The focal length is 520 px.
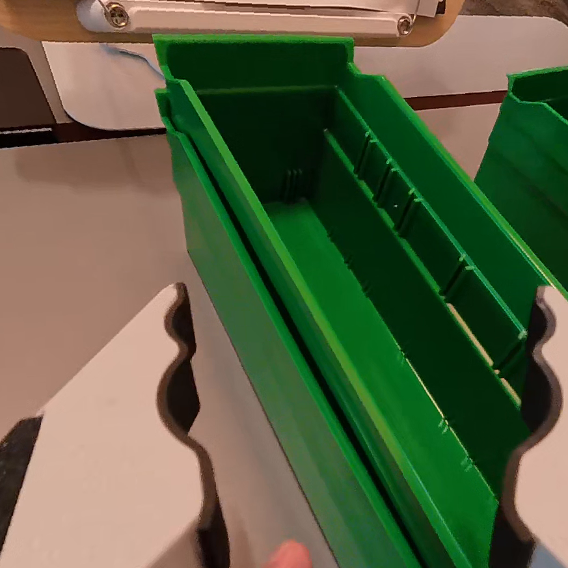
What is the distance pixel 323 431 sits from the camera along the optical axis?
0.18 meters

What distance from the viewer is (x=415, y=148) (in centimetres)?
25.6

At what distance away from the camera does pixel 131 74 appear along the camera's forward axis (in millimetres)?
460

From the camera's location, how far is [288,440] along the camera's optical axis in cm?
24.7

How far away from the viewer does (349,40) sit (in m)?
0.29

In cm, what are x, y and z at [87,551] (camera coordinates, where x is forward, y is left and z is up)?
(6.9, 2.4, -3.5)

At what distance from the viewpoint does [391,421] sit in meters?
0.26

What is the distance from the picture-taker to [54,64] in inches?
17.66

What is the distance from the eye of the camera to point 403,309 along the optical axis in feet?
0.93

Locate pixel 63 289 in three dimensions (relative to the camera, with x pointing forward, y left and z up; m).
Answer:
(0.319, 0.119, -0.007)

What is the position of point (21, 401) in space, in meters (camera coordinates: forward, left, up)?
(0.272, 0.123, -0.060)

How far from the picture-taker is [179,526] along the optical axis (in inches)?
2.75
